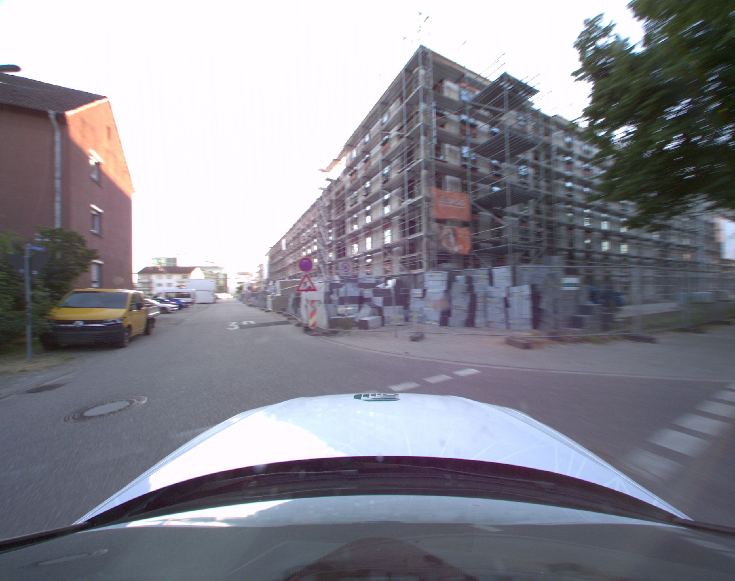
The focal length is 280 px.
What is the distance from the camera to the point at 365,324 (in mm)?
10905

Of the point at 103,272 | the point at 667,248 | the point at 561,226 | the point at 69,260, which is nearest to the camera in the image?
the point at 69,260

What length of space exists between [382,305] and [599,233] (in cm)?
2526

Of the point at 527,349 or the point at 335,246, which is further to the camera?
the point at 335,246

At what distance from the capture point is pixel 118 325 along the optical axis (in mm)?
8866

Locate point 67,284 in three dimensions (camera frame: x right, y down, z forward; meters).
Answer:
(-11.90, -0.16, 10.74)

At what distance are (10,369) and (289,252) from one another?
1656 inches

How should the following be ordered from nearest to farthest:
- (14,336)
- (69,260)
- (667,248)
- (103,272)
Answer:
1. (14,336)
2. (69,260)
3. (103,272)
4. (667,248)

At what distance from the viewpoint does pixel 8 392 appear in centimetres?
529

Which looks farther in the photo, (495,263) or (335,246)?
(335,246)

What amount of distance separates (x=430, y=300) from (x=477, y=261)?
7.67m

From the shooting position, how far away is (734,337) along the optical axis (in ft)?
27.8

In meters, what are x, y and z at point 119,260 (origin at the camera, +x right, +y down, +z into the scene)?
(-16.04, -1.80, 17.45)

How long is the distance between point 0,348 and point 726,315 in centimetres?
2573

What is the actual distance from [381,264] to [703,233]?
50769mm

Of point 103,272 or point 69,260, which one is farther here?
point 103,272

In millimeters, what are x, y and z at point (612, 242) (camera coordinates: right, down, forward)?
(24155, -4601, 27667)

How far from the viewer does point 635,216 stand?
11.1 meters

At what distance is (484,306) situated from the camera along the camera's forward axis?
1354 cm

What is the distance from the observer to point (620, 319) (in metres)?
16.8

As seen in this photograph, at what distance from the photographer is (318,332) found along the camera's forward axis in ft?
39.2

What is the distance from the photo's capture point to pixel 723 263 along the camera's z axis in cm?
4741

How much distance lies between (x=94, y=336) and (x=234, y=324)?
850cm
